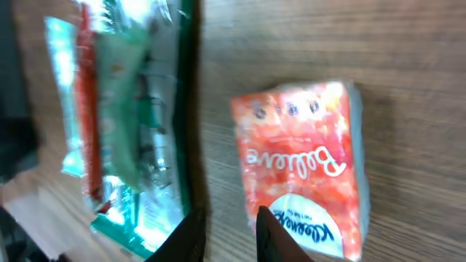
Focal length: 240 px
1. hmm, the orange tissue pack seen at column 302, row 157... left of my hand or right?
Right
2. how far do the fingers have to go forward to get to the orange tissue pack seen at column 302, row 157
Approx. 13 mm
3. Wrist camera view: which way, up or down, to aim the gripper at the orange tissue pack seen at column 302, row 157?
Up
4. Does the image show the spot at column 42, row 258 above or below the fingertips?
Below
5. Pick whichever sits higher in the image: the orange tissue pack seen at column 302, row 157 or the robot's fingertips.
The orange tissue pack seen at column 302, row 157
